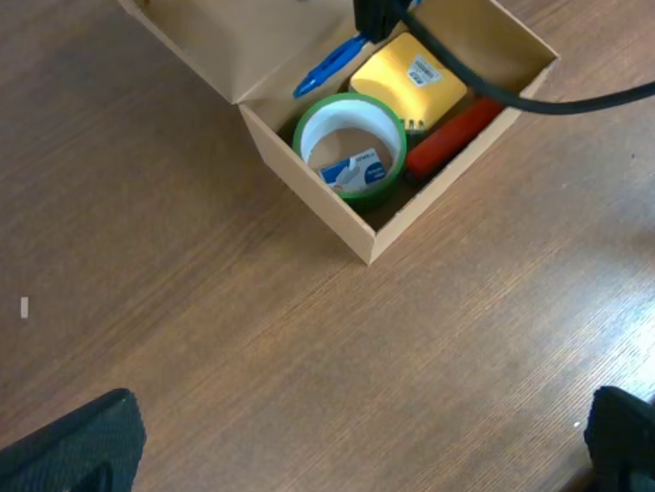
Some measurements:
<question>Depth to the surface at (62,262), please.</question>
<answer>Its depth is about 41.1 cm.</answer>
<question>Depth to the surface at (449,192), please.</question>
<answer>Its depth is about 40.1 cm.</answer>
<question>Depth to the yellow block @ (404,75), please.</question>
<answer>Its depth is about 40.2 cm.</answer>
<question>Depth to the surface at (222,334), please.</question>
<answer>Its depth is about 38.8 cm.</answer>
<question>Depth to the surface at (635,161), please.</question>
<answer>Its depth is about 39.6 cm.</answer>
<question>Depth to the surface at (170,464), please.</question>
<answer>Its depth is about 36.9 cm.</answer>
